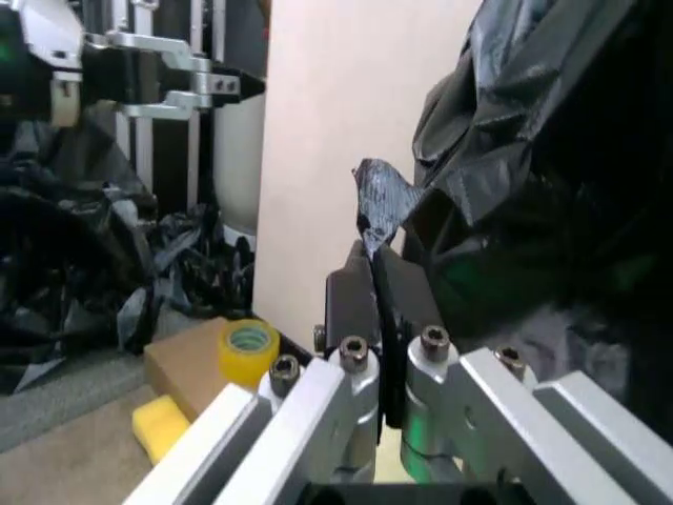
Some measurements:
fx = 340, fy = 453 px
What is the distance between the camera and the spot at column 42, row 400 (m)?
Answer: Roughly 0.592 m
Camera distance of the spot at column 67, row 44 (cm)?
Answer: Roughly 19.6 cm
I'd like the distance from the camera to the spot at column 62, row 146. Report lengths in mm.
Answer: Roughly 781 mm
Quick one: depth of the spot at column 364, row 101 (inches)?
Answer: Roughly 24.2 in
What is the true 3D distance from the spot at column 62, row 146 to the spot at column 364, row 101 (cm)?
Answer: Roughly 70.3 cm
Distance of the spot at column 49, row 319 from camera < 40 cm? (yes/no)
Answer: No
